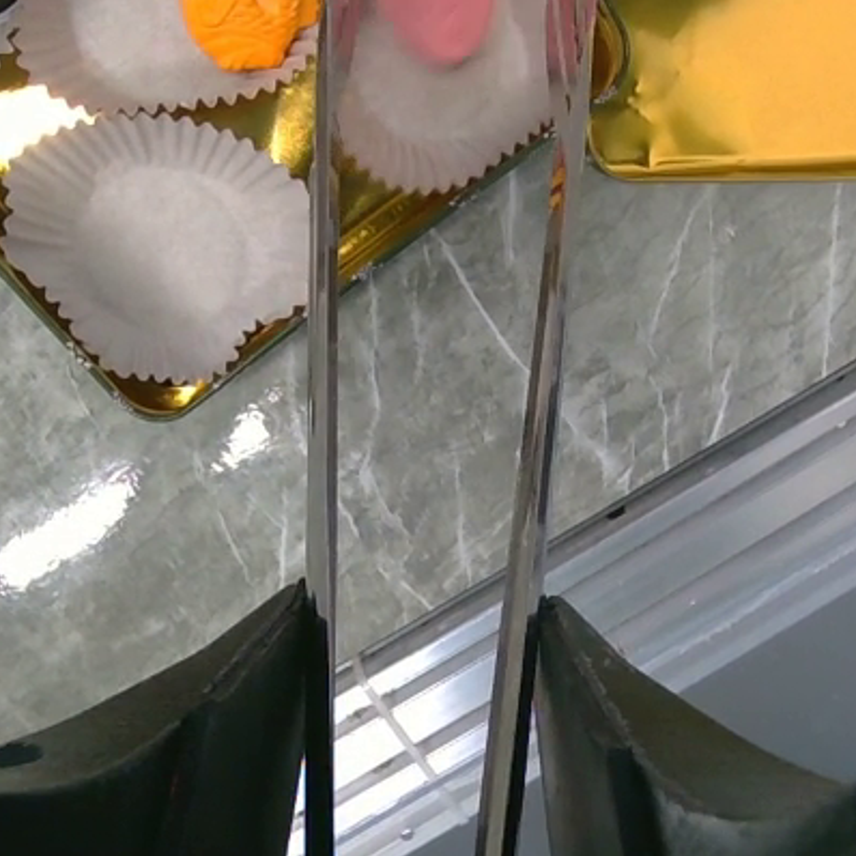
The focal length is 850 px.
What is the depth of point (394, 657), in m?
0.337
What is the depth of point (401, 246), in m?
0.252
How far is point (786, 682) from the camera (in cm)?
38.9
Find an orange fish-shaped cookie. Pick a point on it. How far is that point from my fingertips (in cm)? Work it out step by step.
Where the fingertips would meet: pixel (425, 609), depth ≈ 14.9 cm
Orange fish-shaped cookie: pixel (244, 29), depth ≈ 22.6 cm
Ahead = object depth − fingertip depth = 22.6 − 14.9 = 7.7 cm
Right of the fingertips ≈ -5.3 cm
Down from the fingertips ≈ -14.8 cm
Distance = √(ahead² + right² + down²) = √(7.7² + (-5.3)² + (-14.8)²) = 17.5 cm
